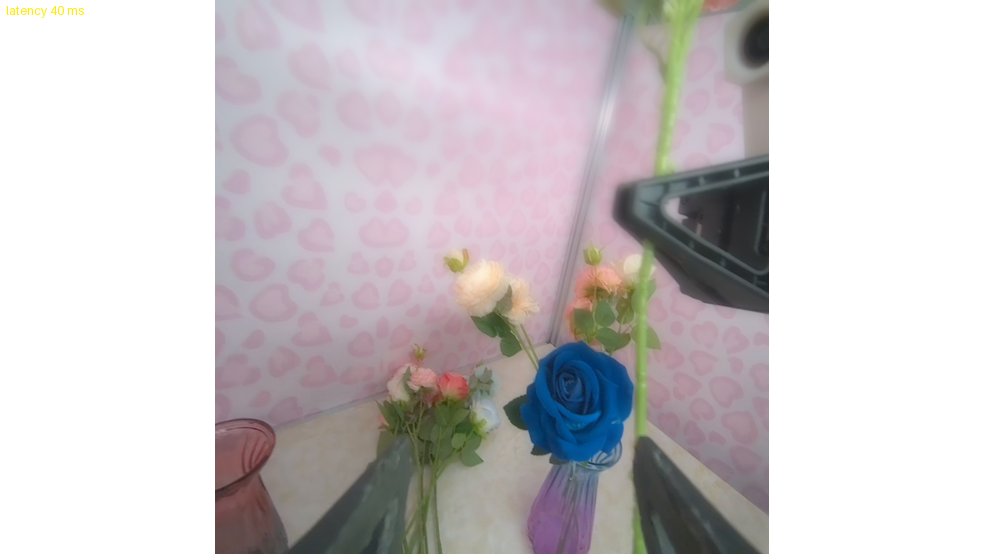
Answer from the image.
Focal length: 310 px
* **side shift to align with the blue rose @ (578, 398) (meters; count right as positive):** +0.039
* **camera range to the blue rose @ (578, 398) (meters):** 0.199
